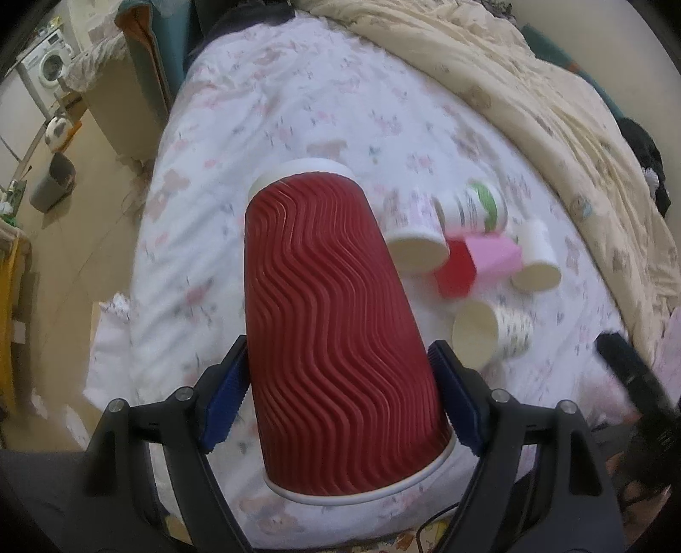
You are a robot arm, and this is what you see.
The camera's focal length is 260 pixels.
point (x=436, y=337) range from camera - 10.1 inches
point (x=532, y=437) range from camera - 2.1 inches
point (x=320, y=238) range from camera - 3.9 inches
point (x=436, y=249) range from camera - 8.9 inches
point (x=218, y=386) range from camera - 3.0 inches
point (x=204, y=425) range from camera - 2.4 inches
